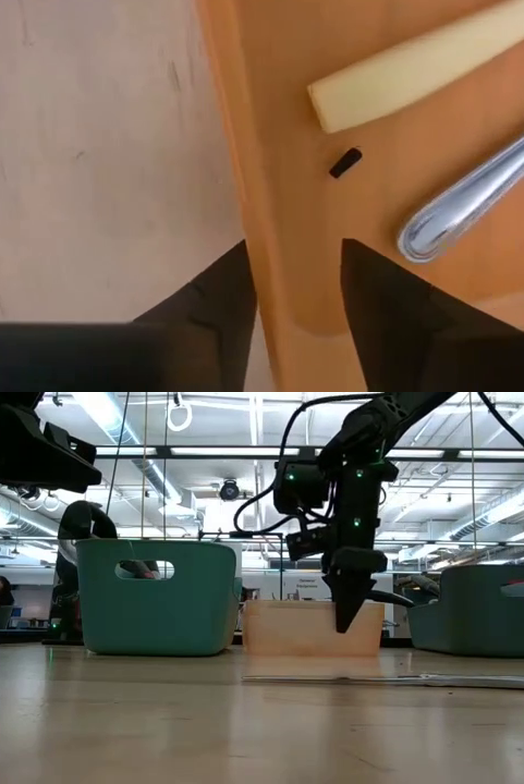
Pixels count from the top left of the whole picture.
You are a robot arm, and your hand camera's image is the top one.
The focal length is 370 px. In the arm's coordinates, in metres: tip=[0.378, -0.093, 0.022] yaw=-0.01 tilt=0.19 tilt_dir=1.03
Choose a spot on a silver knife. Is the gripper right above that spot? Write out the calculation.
Silver knife: at (501, 178)
Spot straight below the gripper: (292, 226)
Error right in the picture ≈ 0.079 m
Error up in the picture ≈ 0.018 m
Picture right, in the arm's axes = (cos(yaw), sin(yaw)) = (cos(-0.01), sin(-0.01)) = (1.000, -0.010)
Picture up, in the arm's axes = (-sin(yaw), cos(yaw)) = (0.010, 1.000)
Move = error right × picture right + error up × picture up = 0.079 × (1.000, -0.010) + 0.018 × (0.010, 1.000) = (0.079, 0.017) m
Target = tip + move = (0.378, -0.093) + (0.079, 0.017) = (0.457, -0.076) m
Distance to move = √(0.079² + 0.017²) = 0.081 m
Lined up (within 0.02 m)? 0.081 ≥ 0.02, so no
